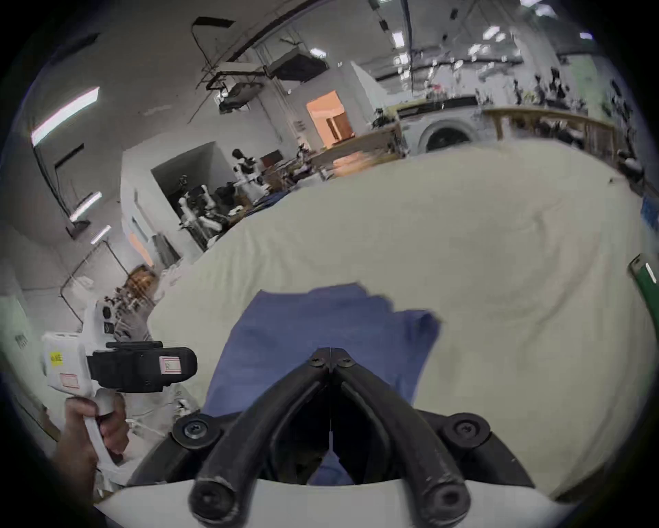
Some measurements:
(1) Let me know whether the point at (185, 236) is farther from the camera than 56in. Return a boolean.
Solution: true
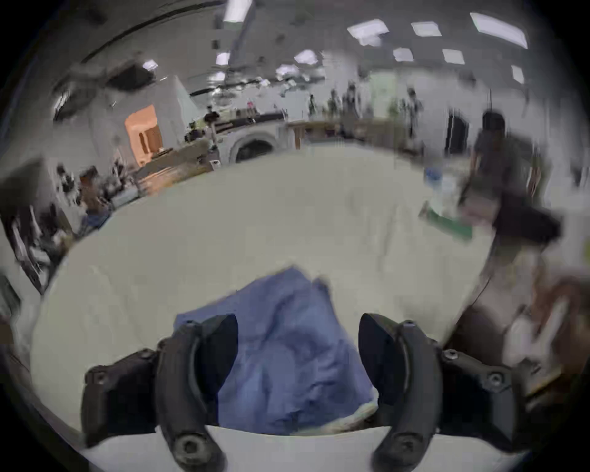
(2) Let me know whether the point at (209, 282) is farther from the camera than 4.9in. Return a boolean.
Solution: true
